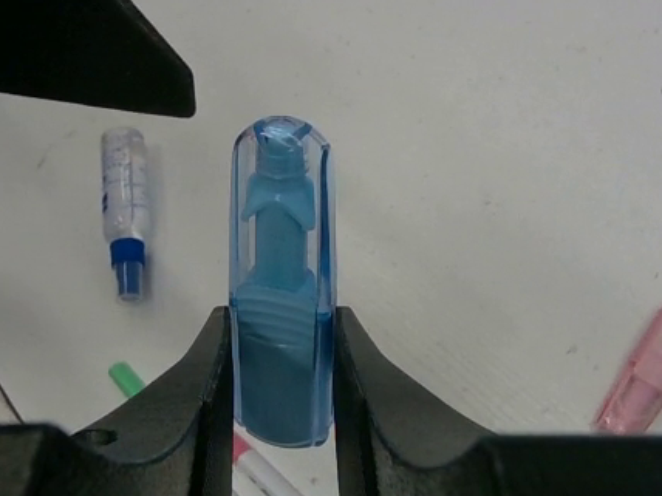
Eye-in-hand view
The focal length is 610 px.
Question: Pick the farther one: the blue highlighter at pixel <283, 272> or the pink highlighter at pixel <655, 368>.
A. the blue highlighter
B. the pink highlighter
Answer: B

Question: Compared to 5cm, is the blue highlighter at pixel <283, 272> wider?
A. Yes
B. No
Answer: B

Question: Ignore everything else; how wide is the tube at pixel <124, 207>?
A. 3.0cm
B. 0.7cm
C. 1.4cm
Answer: A

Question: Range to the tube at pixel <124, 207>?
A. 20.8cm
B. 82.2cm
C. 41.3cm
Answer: C

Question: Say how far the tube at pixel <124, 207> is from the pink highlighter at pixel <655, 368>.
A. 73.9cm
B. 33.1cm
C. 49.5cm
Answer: B

